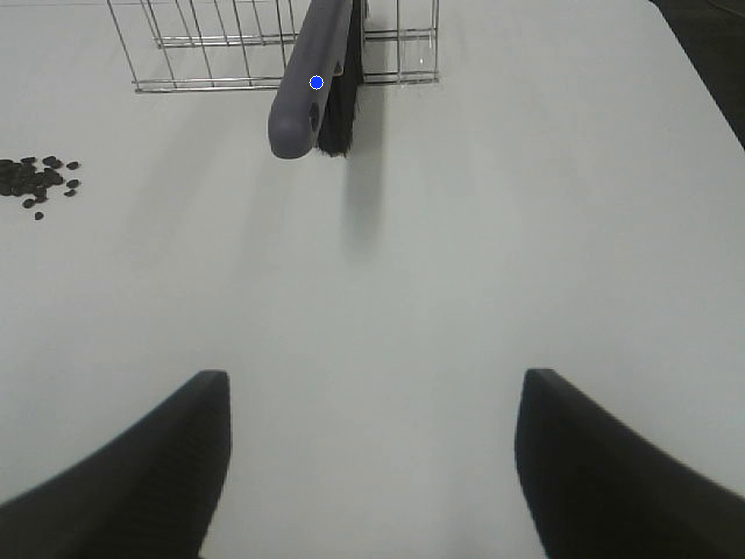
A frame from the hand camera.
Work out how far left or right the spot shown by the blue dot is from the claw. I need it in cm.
3 cm left, more or less.
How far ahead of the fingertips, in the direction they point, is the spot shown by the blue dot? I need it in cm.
I'd say 28 cm.
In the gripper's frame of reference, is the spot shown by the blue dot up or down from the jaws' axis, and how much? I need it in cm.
That's 5 cm up, gripper frame.
